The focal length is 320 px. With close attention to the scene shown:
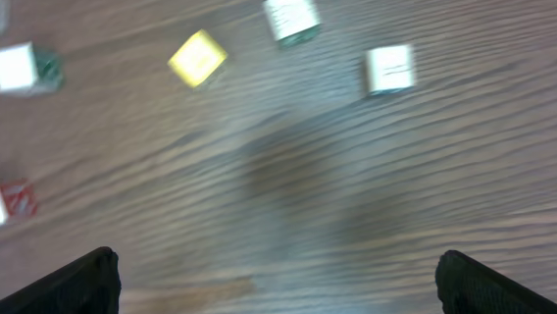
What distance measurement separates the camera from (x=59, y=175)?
0.283 m

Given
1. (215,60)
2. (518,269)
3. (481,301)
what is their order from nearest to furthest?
(481,301), (215,60), (518,269)

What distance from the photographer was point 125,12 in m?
0.269

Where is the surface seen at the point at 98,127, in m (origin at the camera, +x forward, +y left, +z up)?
(0.278, 0.156, 0.026)

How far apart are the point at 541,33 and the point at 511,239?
0.547 ft

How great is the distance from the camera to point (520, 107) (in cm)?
24.8

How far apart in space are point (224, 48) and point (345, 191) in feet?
0.513

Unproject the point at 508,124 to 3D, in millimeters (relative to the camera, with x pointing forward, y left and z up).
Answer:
(249, -185, 27)

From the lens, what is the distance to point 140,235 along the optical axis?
281mm

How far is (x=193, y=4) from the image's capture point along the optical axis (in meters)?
0.264

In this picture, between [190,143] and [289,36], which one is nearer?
[289,36]

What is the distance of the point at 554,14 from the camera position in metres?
0.241

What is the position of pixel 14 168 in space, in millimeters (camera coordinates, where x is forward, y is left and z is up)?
(286, 235, -10)

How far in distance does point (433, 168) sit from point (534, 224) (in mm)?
93

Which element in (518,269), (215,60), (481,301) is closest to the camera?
(481,301)

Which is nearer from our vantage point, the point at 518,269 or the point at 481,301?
the point at 481,301

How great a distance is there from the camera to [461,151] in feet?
0.833

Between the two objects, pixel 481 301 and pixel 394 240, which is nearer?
pixel 481 301

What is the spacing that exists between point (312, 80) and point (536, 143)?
18.8cm

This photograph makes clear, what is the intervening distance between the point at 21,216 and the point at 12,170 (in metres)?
0.046

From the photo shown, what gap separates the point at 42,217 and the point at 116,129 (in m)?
0.105

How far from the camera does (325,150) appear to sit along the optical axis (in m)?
0.263

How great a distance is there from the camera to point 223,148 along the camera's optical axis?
270mm
